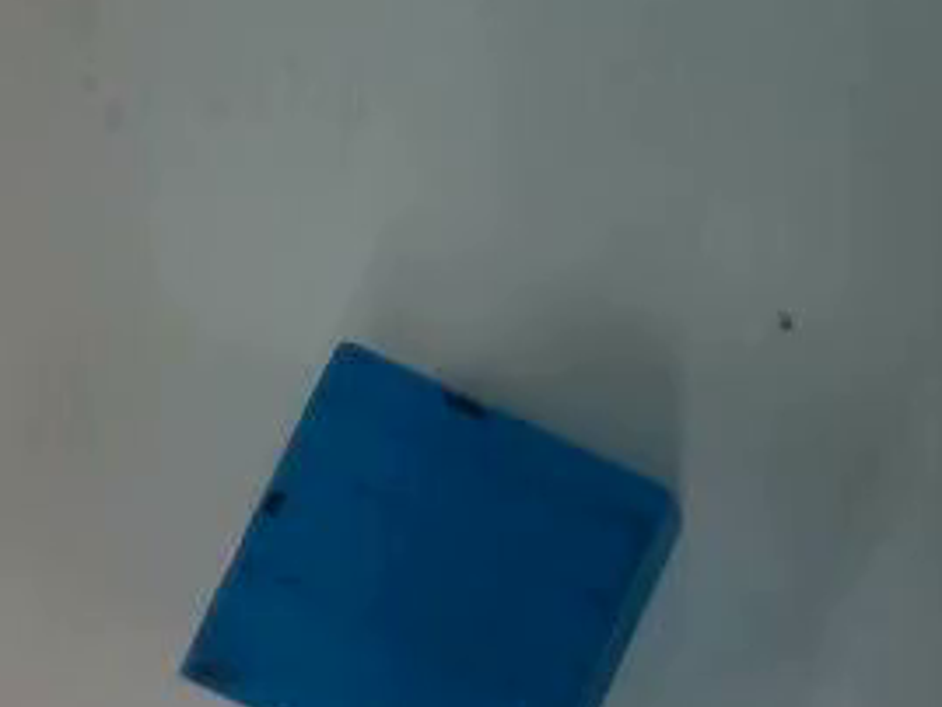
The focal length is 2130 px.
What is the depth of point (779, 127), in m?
0.34
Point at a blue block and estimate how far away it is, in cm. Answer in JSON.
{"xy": [428, 603], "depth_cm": 28.0}
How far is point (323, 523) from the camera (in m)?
0.28
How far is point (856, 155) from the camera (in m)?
0.34
